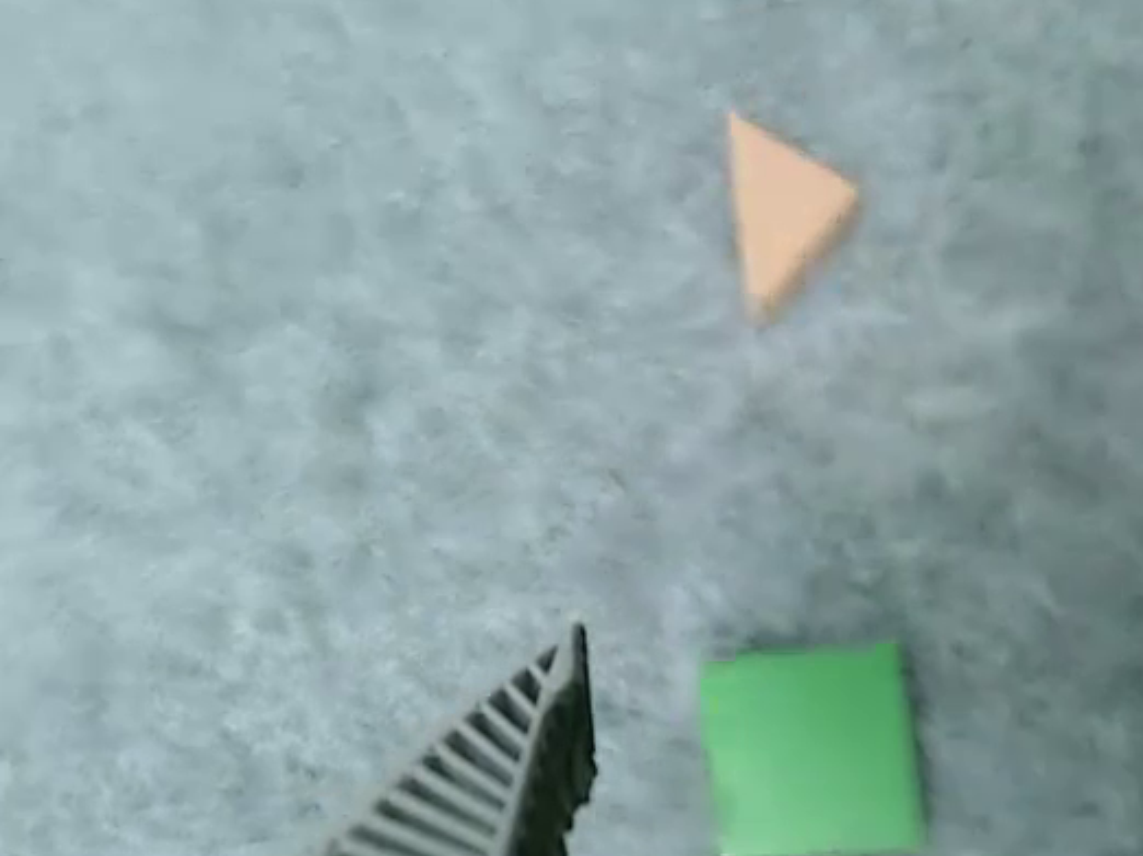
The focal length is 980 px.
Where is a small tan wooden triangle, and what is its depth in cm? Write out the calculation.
Location: (795, 202)
Opposite edges: (736, 216), (854, 209)
Size in the image = sqrt((854 - 736)^2 + (216 - 209)^2) = 118 px
True size: about 2.2 cm
Depth = focal length * true size / size in the image = 980 * 2.2 / 118 = 18.3 cm
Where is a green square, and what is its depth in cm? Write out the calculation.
Location: (804, 732)
Opposite edges: (801, 653), (820, 854)
Size in the image = sqrt((820 - 801)^2 + (854 - 653)^2) = 202 px
True size: about 3.4 cm
Depth = focal length * true size / size in the image = 980 * 3.4 / 202 = 16.5 cm
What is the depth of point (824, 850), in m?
0.17
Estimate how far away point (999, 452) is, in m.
0.18
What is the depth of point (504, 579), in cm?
19.1
